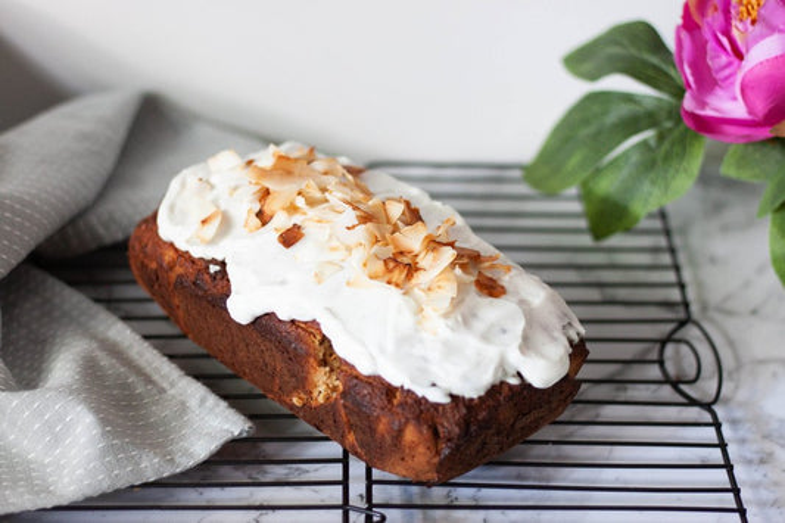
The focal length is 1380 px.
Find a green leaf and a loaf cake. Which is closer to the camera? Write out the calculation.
Green leaf: pixel (594, 136), depth ≈ 76.2 cm
Loaf cake: pixel (363, 308), depth ≈ 62.0 cm
Comparison: 62.0 < 76.2
Answer: loaf cake
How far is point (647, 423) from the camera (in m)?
0.68
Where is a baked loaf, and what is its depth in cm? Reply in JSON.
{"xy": [340, 382], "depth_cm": 63.1}
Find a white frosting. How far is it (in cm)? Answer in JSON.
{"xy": [367, 301], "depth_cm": 62.1}
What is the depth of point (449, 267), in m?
0.62
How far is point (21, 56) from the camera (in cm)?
83.0
